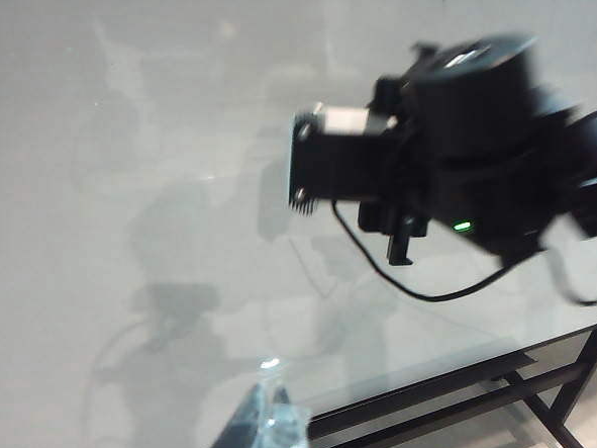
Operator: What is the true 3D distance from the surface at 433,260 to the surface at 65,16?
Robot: approximately 21.0 inches
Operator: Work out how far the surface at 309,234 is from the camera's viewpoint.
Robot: approximately 22.1 inches
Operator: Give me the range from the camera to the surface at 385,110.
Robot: approximately 13.4 inches
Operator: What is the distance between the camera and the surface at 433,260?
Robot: approximately 26.4 inches
